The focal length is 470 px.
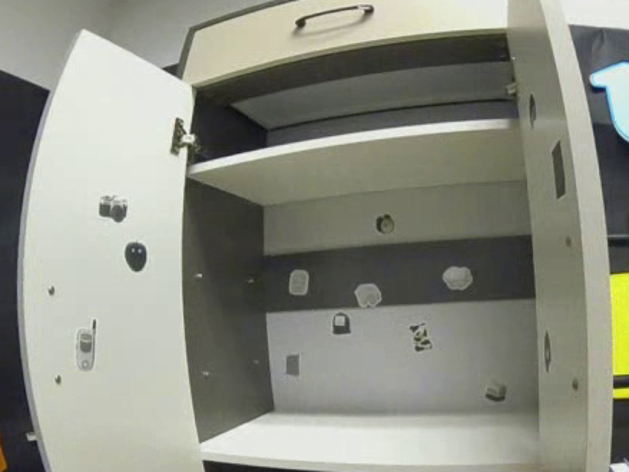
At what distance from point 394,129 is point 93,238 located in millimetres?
390

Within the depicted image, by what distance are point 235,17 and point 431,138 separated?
0.44 metres

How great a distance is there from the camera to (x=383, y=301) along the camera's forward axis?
29.35 inches

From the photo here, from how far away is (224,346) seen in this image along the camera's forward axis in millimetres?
692

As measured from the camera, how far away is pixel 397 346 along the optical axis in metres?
0.72

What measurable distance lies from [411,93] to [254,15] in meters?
0.32

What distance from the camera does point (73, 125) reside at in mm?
460

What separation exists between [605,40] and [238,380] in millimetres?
1144

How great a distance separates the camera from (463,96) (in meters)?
0.77

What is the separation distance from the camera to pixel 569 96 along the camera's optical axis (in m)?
0.22

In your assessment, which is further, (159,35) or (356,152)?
(159,35)

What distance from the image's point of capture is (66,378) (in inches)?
15.99

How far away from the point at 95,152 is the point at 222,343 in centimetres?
37.8

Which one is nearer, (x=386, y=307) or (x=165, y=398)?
(x=165, y=398)

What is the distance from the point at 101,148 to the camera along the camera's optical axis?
0.50 metres

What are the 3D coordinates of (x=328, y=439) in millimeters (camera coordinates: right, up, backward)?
(9, -307, -565)

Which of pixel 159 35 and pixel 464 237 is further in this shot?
pixel 159 35

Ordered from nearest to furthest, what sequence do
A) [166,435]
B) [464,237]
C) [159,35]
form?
1. [166,435]
2. [464,237]
3. [159,35]

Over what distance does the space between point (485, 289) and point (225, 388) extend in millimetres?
448

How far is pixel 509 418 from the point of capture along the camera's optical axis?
1.861 ft

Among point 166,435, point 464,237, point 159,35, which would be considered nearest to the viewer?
point 166,435

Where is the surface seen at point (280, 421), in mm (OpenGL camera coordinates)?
(-68, -336, -698)

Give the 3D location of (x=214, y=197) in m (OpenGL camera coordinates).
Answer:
(-0.163, 0.074, -0.731)
